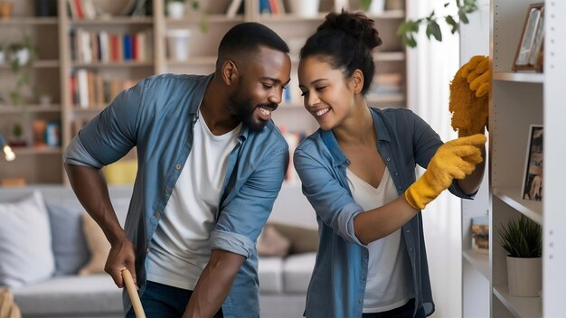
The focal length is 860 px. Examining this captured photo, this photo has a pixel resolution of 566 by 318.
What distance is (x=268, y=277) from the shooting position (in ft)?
14.9

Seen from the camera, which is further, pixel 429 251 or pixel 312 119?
pixel 312 119

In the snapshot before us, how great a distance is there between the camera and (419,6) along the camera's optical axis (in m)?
5.23

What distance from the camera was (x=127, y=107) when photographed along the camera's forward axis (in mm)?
2301

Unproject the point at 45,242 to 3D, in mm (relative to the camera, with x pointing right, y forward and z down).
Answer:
(-1304, 4715, 460)

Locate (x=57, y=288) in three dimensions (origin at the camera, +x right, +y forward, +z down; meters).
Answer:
(-1.18, 4.48, 0.68)

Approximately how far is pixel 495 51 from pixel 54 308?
3.08 meters

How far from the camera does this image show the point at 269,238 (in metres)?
4.90

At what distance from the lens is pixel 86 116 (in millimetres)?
6531

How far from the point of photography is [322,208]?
2074 mm

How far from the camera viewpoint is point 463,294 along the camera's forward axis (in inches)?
109

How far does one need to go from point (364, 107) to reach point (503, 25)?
0.40 m

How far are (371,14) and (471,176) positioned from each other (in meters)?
4.07

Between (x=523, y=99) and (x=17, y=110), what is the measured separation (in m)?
4.91

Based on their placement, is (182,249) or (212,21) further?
(212,21)

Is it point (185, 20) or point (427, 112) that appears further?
point (185, 20)

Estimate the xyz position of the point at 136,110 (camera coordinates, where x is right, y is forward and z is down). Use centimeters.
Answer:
(-40, 231, -13)

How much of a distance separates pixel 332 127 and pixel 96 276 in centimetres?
287

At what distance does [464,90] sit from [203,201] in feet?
2.44

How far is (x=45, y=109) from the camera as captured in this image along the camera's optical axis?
20.8 ft

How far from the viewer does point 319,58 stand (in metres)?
2.14

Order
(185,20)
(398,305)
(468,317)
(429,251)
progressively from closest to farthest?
(398,305) → (468,317) → (429,251) → (185,20)

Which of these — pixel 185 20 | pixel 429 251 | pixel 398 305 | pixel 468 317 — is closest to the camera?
pixel 398 305
